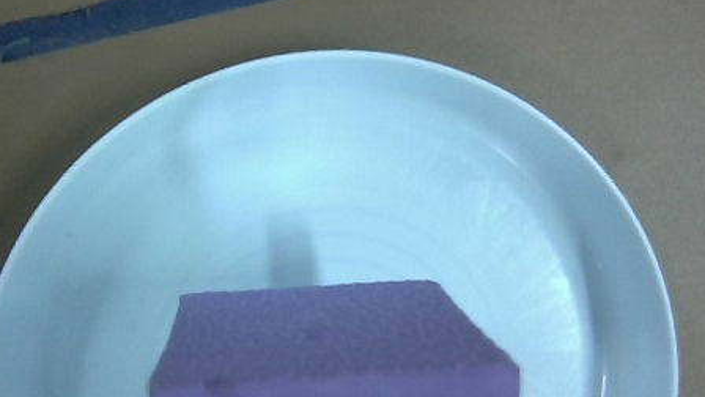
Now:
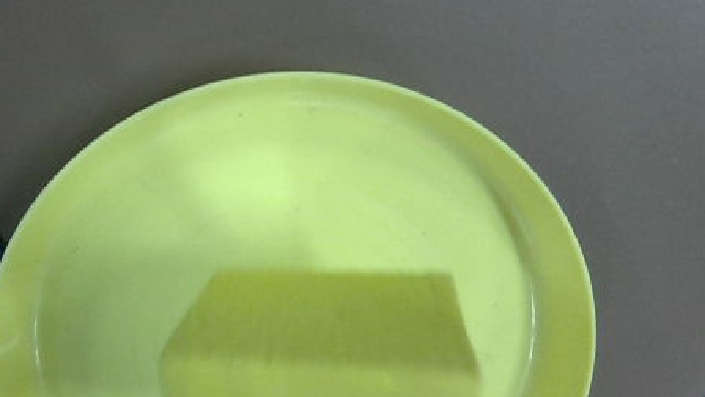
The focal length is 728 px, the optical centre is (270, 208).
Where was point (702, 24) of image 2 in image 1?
out of view
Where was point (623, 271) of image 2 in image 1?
out of view
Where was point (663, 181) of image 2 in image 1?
out of view
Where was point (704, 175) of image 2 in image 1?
out of view
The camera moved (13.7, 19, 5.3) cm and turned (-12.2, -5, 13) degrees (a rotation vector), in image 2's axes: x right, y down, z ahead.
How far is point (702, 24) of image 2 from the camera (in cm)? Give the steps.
Same point in image 1: out of view, so can't triangulate
Depth ≈ 21.7 cm
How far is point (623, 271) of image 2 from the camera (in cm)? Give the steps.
Same point in image 1: out of view, so can't triangulate
Depth ≈ 24.2 cm
